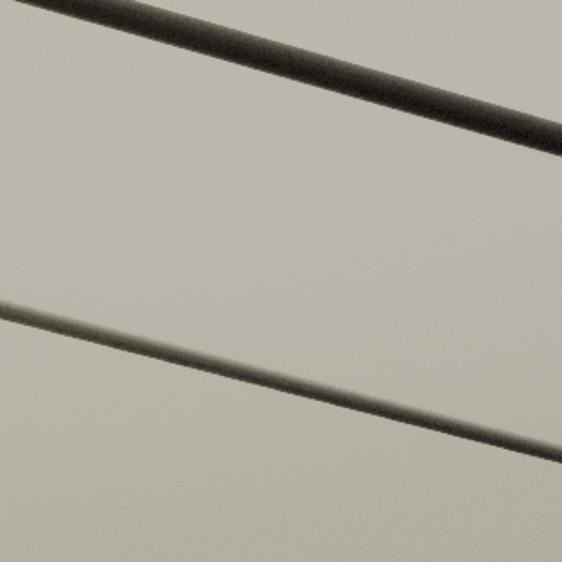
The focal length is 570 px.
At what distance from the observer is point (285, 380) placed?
7.28 feet

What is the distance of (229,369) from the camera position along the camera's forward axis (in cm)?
224

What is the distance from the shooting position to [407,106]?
3.88ft

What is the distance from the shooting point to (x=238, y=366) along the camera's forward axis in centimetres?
224

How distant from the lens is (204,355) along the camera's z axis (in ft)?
7.45

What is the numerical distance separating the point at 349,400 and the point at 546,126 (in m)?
1.34

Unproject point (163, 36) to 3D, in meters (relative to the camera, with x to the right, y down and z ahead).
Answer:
(-0.22, -0.46, 1.22)

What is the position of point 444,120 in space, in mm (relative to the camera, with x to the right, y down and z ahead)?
(334, -310, 1177)

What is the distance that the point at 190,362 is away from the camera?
7.41 feet

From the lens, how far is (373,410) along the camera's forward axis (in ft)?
7.22

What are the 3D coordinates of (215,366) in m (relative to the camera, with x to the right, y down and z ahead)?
(-0.24, 0.35, 2.25)

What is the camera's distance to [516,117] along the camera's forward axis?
45.4 inches

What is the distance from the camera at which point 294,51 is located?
46.9 inches
